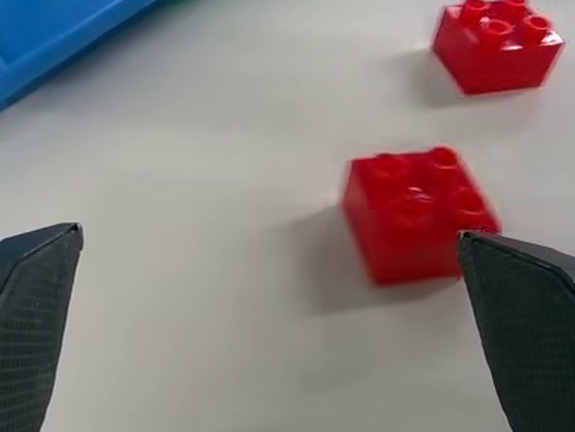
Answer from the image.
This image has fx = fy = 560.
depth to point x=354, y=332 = 14.5 centimetres.
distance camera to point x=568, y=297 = 7.5 centimetres.
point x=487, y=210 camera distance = 14.8 centimetres.
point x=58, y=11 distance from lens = 17.7 centimetres.
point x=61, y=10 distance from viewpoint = 17.7 centimetres.
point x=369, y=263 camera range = 15.6 centimetres.
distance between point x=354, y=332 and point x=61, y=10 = 13.9 centimetres.
